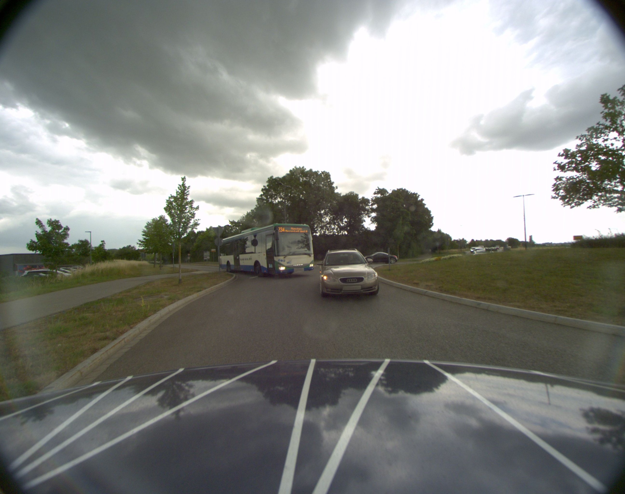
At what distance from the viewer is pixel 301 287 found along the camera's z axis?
9458mm

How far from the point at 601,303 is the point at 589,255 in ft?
19.9

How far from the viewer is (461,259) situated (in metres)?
12.6

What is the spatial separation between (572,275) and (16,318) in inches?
629

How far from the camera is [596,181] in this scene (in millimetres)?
9815

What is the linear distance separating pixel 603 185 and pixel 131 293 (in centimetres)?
2063

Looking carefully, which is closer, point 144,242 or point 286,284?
point 286,284

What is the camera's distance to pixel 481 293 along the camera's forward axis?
6.39 meters

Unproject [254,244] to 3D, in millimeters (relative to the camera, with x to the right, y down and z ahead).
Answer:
(-4622, -394, 17056)

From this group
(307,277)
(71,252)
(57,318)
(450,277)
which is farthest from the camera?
(71,252)

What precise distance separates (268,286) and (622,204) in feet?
51.4

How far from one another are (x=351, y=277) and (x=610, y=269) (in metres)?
7.96

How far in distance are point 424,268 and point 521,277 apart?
4901mm

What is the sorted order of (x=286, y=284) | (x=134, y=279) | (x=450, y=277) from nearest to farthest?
(x=450, y=277), (x=286, y=284), (x=134, y=279)

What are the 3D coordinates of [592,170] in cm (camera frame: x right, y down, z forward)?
(1450, -411, 1143)

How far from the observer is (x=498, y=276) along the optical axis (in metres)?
7.58

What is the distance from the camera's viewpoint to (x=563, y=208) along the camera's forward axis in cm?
1156

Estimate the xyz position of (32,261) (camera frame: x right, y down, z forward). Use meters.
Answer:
(-64.56, 2.85, 50.38)

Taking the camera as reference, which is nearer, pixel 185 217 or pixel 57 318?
pixel 57 318

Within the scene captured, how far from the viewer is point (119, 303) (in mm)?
7380

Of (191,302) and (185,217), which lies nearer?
(191,302)

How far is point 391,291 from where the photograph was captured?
7.91 m

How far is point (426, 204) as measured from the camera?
4461 centimetres
